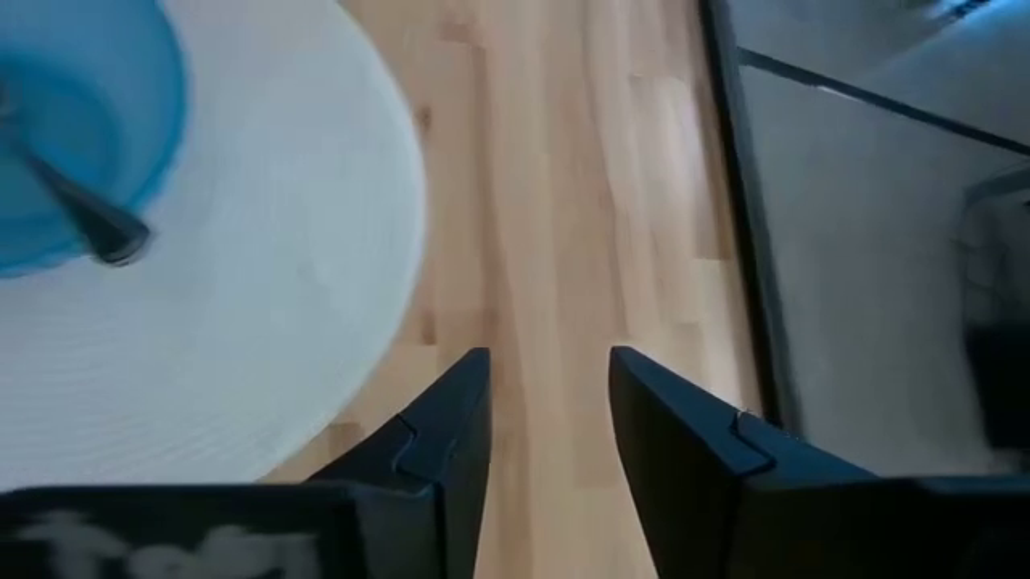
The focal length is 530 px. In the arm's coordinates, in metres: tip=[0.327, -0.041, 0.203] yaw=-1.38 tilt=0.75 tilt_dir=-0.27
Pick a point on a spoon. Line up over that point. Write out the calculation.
Spoon: pixel (113, 230)
Going straight down, the gripper lands at: (386, 420)
Error right in the image ≈ -0.122 m
Error up in the image ≈ 0.061 m
Image right, in the arm's axes = (cos(yaw), sin(yaw)) = (cos(-1.38), sin(-1.38)) = (0.190, -0.982)
Image up, in the arm's axes = (-sin(yaw), cos(yaw)) = (0.982, 0.190)
Move = error right * image right + error up * image up = -0.122 * (0.190, -0.982) + 0.061 * (0.982, 0.190) = (0.037, 0.131) m
Target = tip + move = (0.327, -0.041) + (0.037, 0.131) = (0.364, 0.090) m
Length of the move = sqrt(0.037^2 + 0.131^2) = 0.136 m
Lined up before the move (within 0.02 m)? 0.136 >= 0.02, so no
